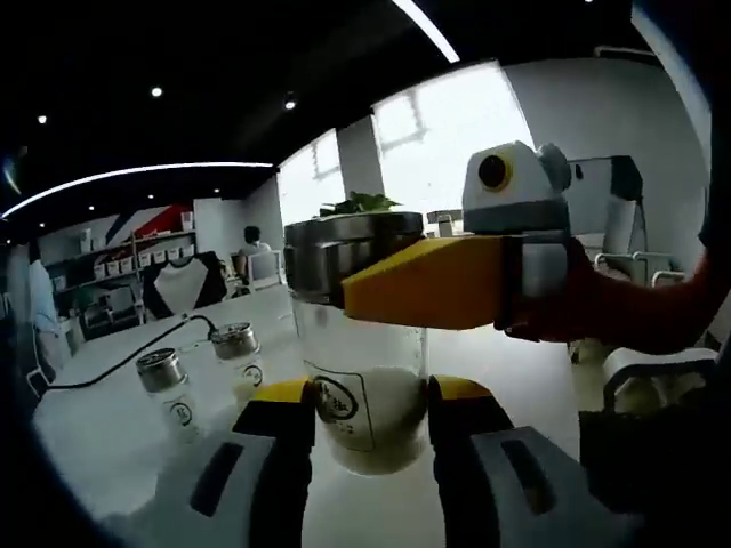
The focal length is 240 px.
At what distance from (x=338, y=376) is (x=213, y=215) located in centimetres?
542.3

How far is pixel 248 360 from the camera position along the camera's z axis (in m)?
0.184

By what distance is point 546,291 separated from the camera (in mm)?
72

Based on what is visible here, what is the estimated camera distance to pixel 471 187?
6.03 inches

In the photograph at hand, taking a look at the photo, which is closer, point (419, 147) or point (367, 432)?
point (367, 432)

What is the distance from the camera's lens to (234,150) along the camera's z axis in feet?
10.448

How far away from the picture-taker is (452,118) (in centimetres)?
203.2

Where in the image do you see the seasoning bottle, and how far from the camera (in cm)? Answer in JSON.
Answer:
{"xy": [363, 383], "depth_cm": 7.9}

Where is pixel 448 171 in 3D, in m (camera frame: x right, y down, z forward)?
(0.759, -1.043, 2.221)

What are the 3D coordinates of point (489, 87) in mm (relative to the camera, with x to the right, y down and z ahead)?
(1175, -1900, 1681)

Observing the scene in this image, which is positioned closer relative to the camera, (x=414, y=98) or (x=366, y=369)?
(x=366, y=369)

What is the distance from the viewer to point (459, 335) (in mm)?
314

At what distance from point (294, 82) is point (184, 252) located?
11.800 feet

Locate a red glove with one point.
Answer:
(624, 314)

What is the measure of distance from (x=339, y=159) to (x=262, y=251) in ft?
5.264

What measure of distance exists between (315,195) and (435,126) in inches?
80.88

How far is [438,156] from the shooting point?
2.247 meters

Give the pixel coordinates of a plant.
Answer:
(360, 207)

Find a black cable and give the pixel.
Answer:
[117,367]

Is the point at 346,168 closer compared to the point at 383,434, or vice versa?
the point at 383,434

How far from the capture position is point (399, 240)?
0.071m

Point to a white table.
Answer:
(125, 445)
